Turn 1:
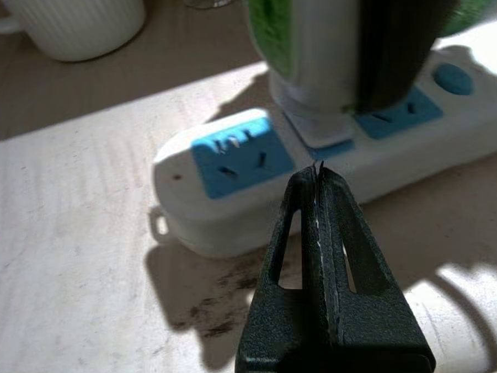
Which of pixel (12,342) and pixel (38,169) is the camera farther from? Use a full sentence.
Between pixel (12,342) and pixel (38,169), the greater distance from the camera belongs to pixel (38,169).
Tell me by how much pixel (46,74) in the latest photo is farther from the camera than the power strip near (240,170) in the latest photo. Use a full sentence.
The depth of pixel (46,74) in the latest photo exceeds that of the power strip near (240,170) in the latest photo by 156 mm.
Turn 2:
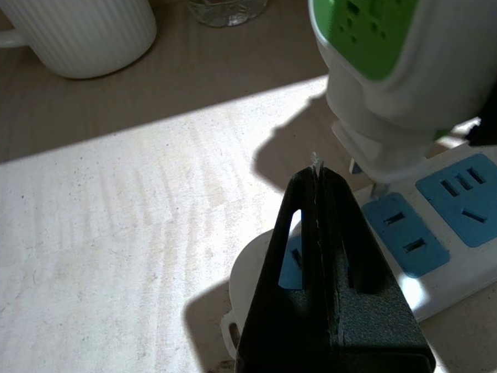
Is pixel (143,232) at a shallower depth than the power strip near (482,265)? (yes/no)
No
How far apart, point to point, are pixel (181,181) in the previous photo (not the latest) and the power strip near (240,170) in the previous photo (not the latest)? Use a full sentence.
The distance separating pixel (181,181) in the previous photo (not the latest) and the power strip near (240,170) in the previous photo (not the latest) is roughly 25 mm.
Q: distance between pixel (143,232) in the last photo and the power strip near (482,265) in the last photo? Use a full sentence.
The estimated distance from the power strip near (482,265) in the last photo to pixel (143,232) in the last photo is 155 mm.
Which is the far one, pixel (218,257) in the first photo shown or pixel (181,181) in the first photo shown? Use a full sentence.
Comparing pixel (218,257) in the first photo shown with pixel (181,181) in the first photo shown, the object at greater depth is pixel (218,257) in the first photo shown.
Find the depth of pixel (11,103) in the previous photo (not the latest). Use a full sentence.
The depth of pixel (11,103) in the previous photo (not the latest) is 287 mm.
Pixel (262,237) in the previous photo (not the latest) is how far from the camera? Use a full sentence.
Looking through the camera, pixel (262,237) in the previous photo (not the latest) is about 154 mm away.
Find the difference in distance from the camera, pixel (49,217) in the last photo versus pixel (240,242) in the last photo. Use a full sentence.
The distance from the camera to pixel (49,217) in the last photo exceeds that to pixel (240,242) in the last photo by 34 mm.
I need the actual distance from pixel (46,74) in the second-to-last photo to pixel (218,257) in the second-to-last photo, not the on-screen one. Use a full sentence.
A string stretched from pixel (46,74) in the second-to-last photo to pixel (218,257) in the second-to-last photo would measure 230 mm.
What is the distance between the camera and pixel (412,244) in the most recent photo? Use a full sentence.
The photo places pixel (412,244) in the most recent photo at a depth of 127 mm.
